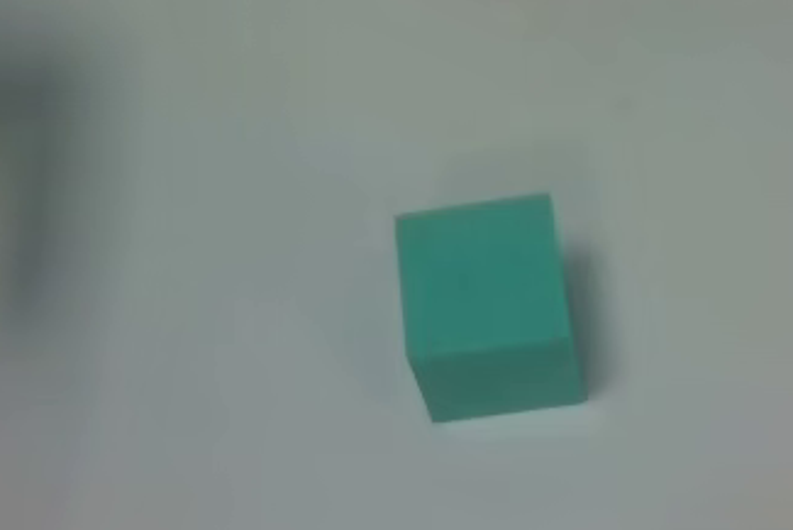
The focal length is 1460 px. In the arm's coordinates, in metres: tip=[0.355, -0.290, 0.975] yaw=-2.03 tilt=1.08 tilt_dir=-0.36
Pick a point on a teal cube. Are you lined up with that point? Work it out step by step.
Teal cube: at (486, 308)
Spot straight below the gripper: below the picture
Error right in the picture ≈ -0.004 m
Error up in the picture ≈ 0.131 m
Picture right, in the arm's axes = (cos(yaw), sin(yaw)) = (cos(-2.03), sin(-2.03)) = (-0.443, -0.896)
Picture up, in the arm's axes = (-sin(yaw), cos(yaw)) = (0.896, -0.443)
Move = error right × picture right + error up × picture up = -0.004 × (-0.443, -0.896) + 0.131 × (0.896, -0.443) = (0.119, -0.054) m
New position = tip + move = (0.355, -0.290) + (0.119, -0.054) = (0.474, -0.344) m
Length of the move = √(0.119² + (-0.054)²) = 0.131 m
Lined up (within 0.02 m)? 0.131 ≥ 0.02, so no
